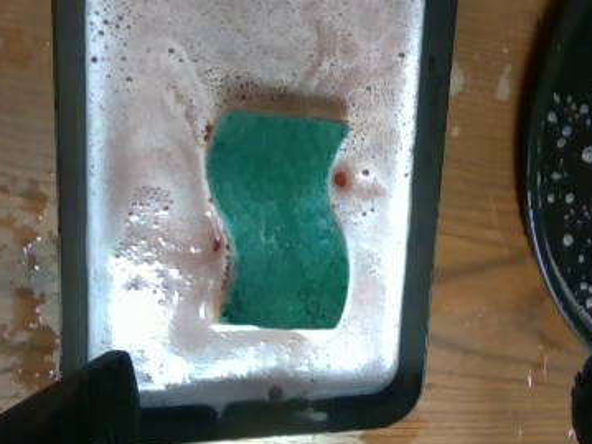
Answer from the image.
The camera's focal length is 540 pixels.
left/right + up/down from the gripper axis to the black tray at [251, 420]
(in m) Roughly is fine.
0.06 m to the left, then 0.17 m down
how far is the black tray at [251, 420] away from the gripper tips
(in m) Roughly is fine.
0.23 m
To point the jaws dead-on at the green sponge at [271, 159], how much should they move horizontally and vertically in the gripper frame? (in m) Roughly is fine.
0.04 m to the left, then 0.03 m down
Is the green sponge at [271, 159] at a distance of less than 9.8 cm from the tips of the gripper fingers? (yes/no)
no
